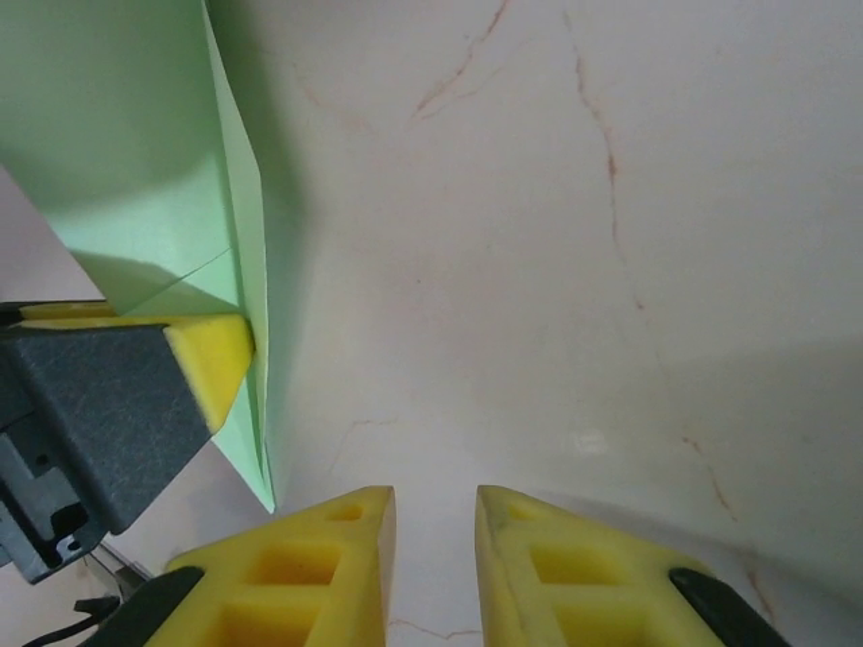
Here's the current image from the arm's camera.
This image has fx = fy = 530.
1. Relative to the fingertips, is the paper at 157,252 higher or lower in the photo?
higher
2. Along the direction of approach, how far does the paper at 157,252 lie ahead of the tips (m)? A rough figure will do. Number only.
0.08
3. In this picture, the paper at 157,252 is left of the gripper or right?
left
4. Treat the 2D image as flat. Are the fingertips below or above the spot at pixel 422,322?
below
